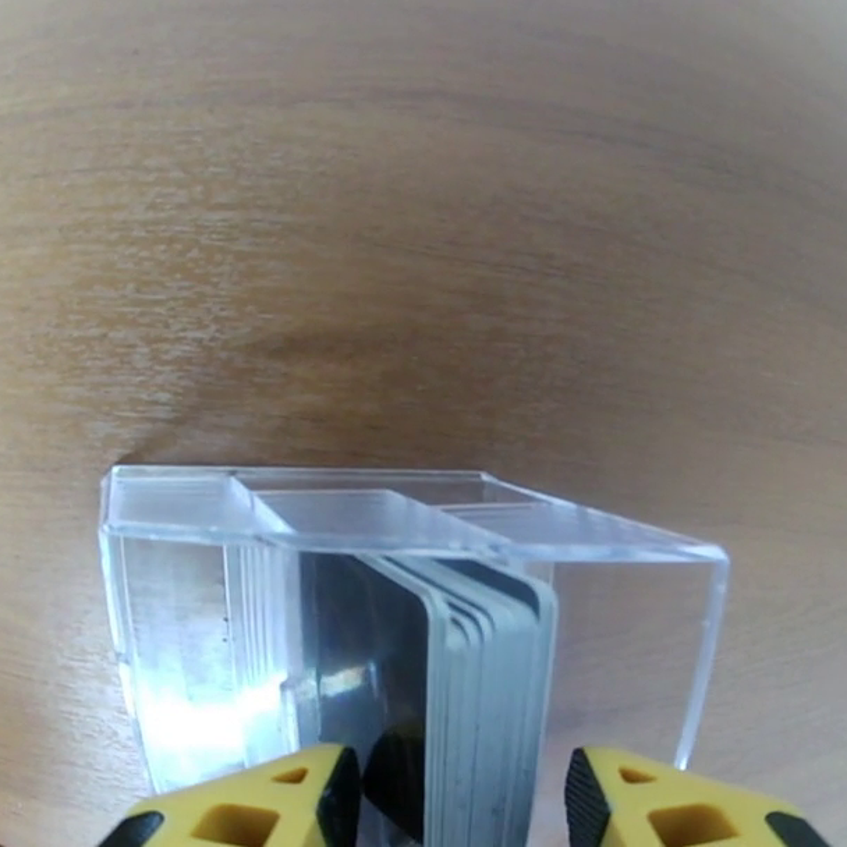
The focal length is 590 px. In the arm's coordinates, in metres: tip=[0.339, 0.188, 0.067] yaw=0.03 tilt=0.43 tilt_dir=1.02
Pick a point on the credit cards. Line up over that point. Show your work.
Credit cards: at (485, 669)
Spot straight below the gripper: (495, 755)
Gap right in the image ≈ -0.004 m
Gap up in the image ≈ 0.022 m
Image right, in the arm's axes = (cos(yaw), sin(yaw)) = (cos(0.03), sin(0.03)) = (1.000, 0.030)
Image up, in the arm's axes = (-sin(yaw), cos(yaw)) = (-0.030, 1.000)
Move = gap right * image right + gap up * image up = -0.004 * (1.000, 0.030) + 0.022 * (-0.030, 1.000) = (-0.005, 0.022) m
Target = tip + move = (0.339, 0.188) + (-0.005, 0.022) = (0.334, 0.210) m
Length of the move = sqrt((-0.005)^2 + 0.022^2) = 0.023 m
Lined up to begin with (within 0.02 m)? 0.023 >= 0.02, so no
